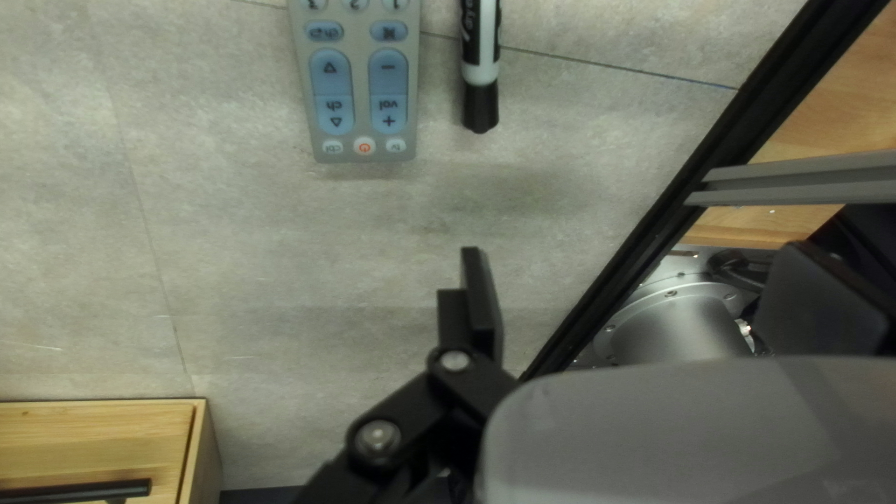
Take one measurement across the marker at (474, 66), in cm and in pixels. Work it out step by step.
Actual size: about 1.5 cm
Edge pixels: (461, 66), (498, 66)
Size in the image = 498 - 461 = 37 px
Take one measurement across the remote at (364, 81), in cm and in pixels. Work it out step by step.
Actual size: about 4.6 cm
Edge pixels: (301, 81), (416, 81)
Size in the image = 416 - 301 = 115 px
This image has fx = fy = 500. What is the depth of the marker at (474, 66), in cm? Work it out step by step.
Distance = focal length * actual size / size in the image = 500 * 1.5 / 37 = 20.3 cm
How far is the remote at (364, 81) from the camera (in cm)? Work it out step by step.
Distance = focal length * actual size / size in the image = 500 * 4.6 / 115 = 20.0 cm
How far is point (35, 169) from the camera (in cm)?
24.0
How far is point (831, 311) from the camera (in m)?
0.126
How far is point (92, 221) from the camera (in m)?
0.270
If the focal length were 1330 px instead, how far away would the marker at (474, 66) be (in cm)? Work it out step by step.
Distance = focal length * actual size / size in the image = 1330 * 1.5 / 37 = 53.9 cm
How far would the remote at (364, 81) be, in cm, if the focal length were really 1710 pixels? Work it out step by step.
Distance = focal length * actual size / size in the image = 1710 * 4.6 / 115 = 68.4 cm
